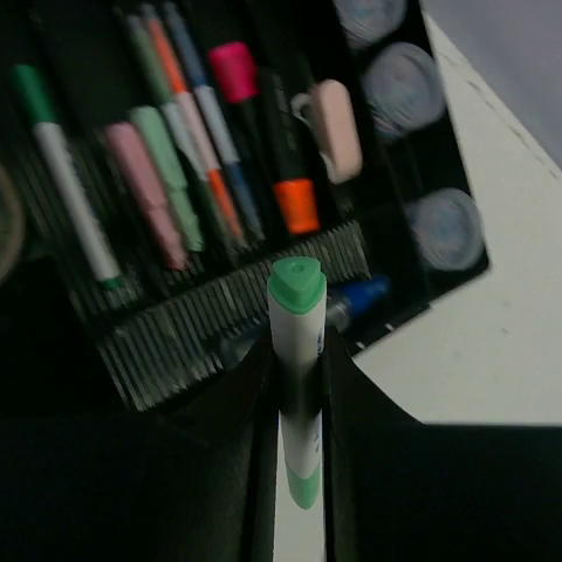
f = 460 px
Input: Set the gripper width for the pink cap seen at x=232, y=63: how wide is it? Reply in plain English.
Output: Around 2.6 centimeters, I'd say.
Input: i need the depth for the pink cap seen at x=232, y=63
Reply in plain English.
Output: Maybe 28.4 centimeters.
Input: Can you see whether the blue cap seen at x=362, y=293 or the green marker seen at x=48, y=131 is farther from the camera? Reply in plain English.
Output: It's the blue cap.
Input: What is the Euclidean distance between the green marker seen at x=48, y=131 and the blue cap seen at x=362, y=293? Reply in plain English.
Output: 20.9 centimeters
